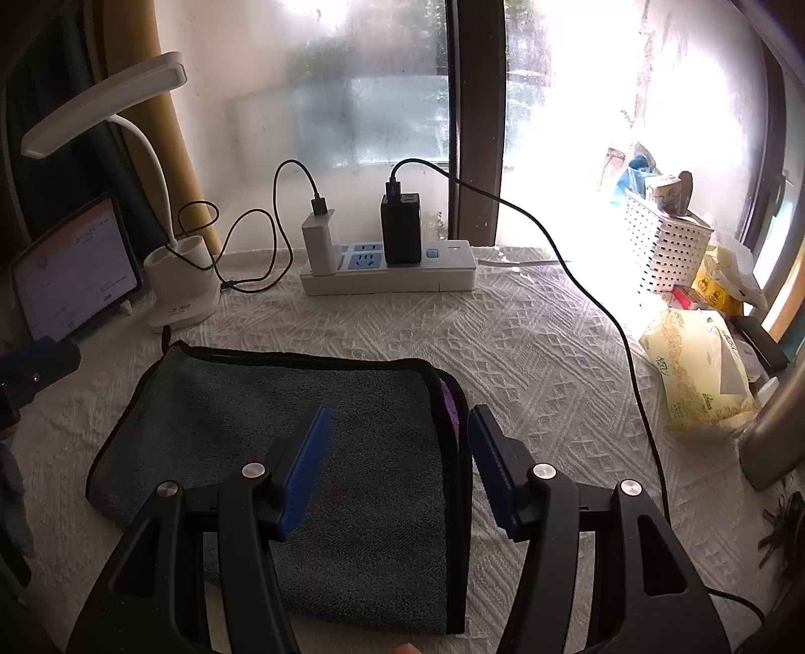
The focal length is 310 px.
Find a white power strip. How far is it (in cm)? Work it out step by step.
Position in the image: (448, 262)
Edges: (301, 270), (475, 264)
Apparent size = √((475 - 301)² + (270 - 264)²) = 174 px
True size ≈ 18.6 cm
Depth = focal length · true size / apparent size = 310 · 18.6 / 174 = 33.1 cm
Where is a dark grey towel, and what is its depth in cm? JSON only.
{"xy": [378, 553], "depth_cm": 13.1}
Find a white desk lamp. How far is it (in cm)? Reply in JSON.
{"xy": [188, 294], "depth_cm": 31.9}
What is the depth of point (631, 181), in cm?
25.3
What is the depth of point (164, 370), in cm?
22.5
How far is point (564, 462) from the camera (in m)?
0.172
